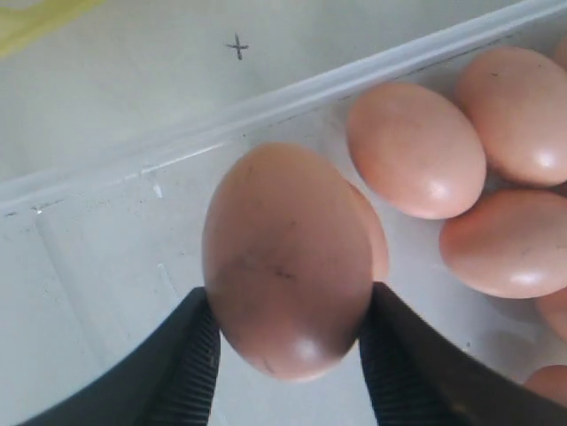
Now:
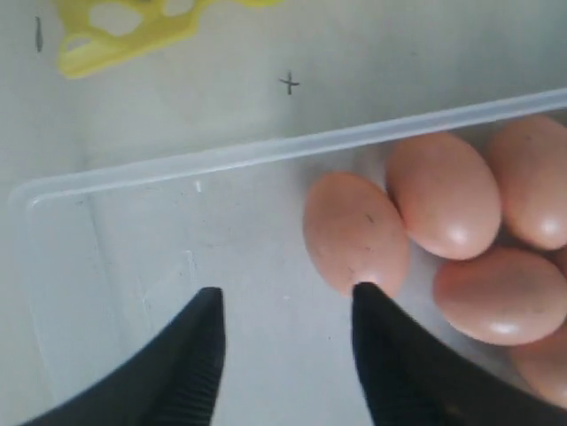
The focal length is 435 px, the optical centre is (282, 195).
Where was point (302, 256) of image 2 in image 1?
hidden
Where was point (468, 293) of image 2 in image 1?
[470, 249]
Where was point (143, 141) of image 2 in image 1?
[85, 145]
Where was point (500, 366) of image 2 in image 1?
[528, 329]
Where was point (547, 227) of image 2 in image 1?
[545, 162]
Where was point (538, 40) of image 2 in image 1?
out of view
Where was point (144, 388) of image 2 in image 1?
on the gripper
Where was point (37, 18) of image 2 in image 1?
out of view
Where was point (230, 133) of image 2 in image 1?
[181, 121]
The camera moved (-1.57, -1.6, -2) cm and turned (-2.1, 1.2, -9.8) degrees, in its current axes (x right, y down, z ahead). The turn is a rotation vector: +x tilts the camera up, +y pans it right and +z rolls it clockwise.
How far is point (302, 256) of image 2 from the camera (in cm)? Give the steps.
Match in image 1: hidden, so can't triangulate
Estimated depth ≈ 21.3 cm
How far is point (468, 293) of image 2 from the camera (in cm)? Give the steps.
Match in image 1: (470, 249)
Lens distortion: small
Without the rotation = (470, 249) rotated by (2.1, -1.2, 9.8) degrees = (448, 263)
Shift in y = 263 - 293 = -30 px
Pixels from centre = 263 - 195 = 68 px
Depth = (focal length * move down - pixels from centre * move ahead) / shift = (435 * (-1.6) - 68 * (-2)) / (-30) = (-696 - (-136)) / (-30) = -560 / (-30) = 18.7 cm
